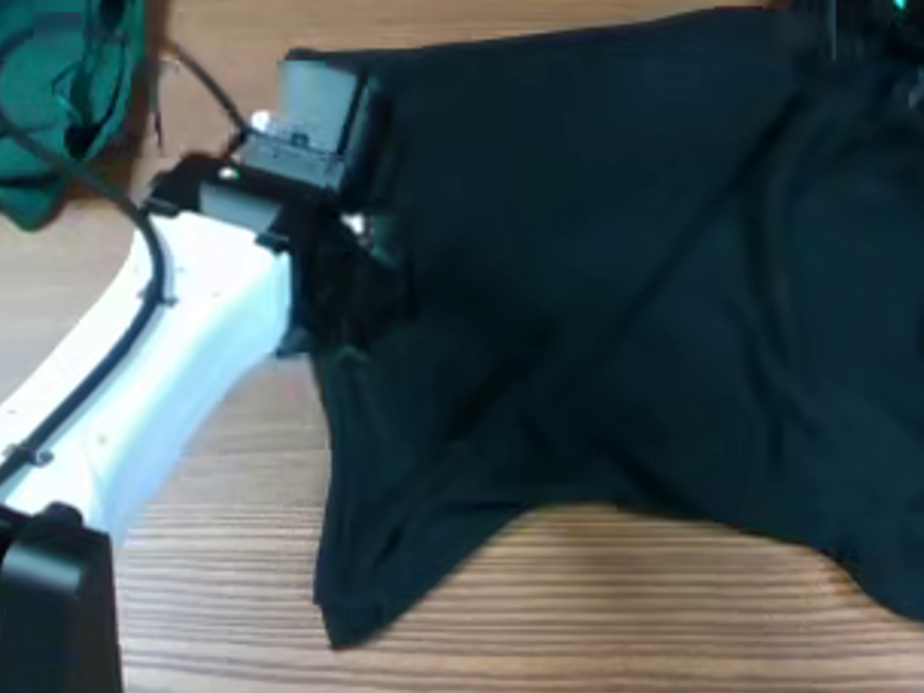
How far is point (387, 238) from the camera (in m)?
0.782
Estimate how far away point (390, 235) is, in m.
0.782
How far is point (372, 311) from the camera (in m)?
0.780
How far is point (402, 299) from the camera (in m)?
0.779
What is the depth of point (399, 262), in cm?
78.1
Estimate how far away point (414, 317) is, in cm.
77.8
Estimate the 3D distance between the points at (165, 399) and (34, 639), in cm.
11.0
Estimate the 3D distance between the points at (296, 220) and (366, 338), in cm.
21.3
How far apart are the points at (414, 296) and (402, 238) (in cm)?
3.4
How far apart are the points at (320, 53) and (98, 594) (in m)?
0.321
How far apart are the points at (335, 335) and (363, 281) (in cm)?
4.7
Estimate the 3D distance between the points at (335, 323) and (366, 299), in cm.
2.3
